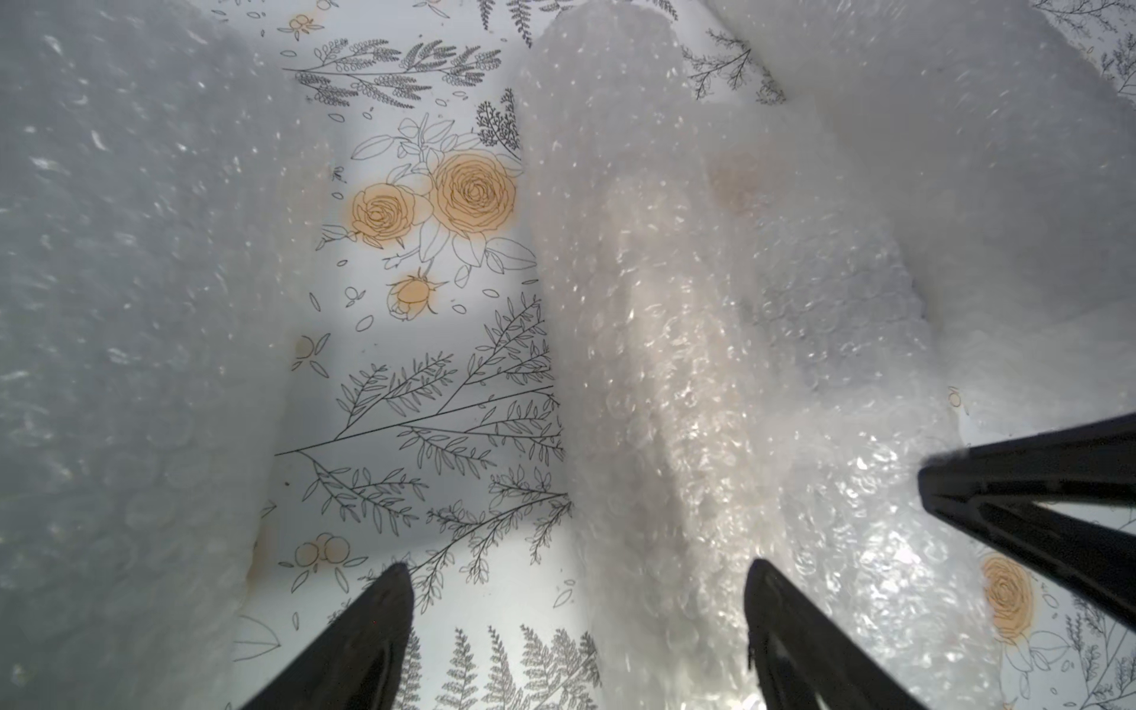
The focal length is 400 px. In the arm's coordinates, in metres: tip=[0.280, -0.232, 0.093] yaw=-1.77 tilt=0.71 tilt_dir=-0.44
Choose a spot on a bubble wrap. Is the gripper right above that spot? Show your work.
Bubble wrap: pixel (160, 176)
Where the gripper would land: (536, 519)
Error right in the image ≈ -0.109 m
Error up in the image ≈ 0.094 m
Image right, in the arm's axes = (cos(yaw), sin(yaw)) = (cos(-1.77), sin(-1.77)) = (-0.198, -0.980)
Image up, in the arm's axes = (-sin(yaw), cos(yaw)) = (0.980, -0.198)
Move = error right * image right + error up * image up = -0.109 * (-0.198, -0.980) + 0.094 * (0.980, -0.198) = (0.114, 0.088) m
New position = tip + move = (0.280, -0.232) + (0.114, 0.088) = (0.394, -0.144) m
Length of the move = sqrt(0.114^2 + 0.088^2) = 0.144 m
Lined up (within 0.02 m)? 0.144 >= 0.02, so no
